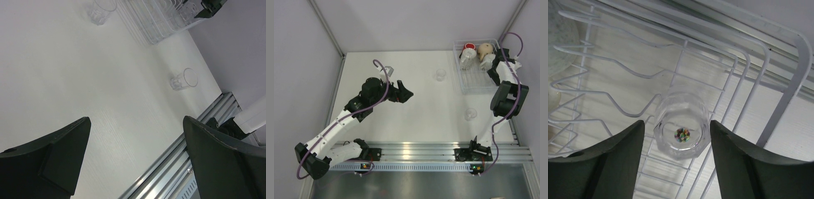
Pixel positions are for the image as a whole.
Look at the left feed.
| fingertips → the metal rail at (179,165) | 0.407 metres. |
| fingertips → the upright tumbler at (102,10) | 0.368 metres. |
